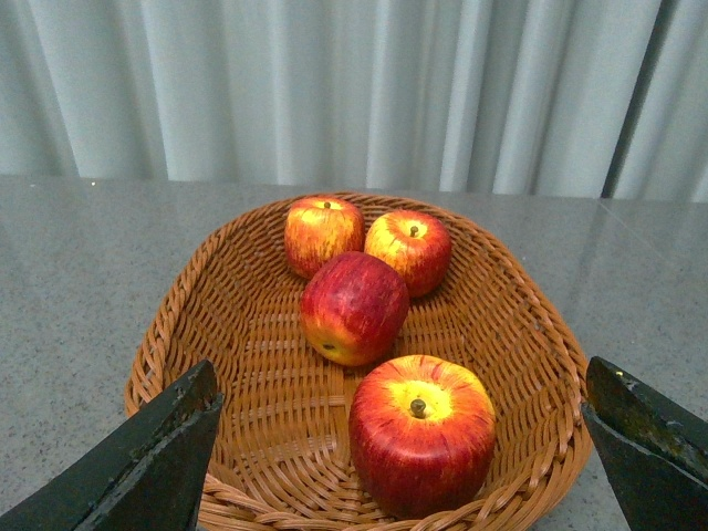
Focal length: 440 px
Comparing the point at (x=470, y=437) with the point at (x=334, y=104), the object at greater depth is the point at (x=334, y=104).
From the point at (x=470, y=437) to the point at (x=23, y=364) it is 31.3 cm.
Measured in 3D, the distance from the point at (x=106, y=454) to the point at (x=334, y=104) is 62.6 cm.
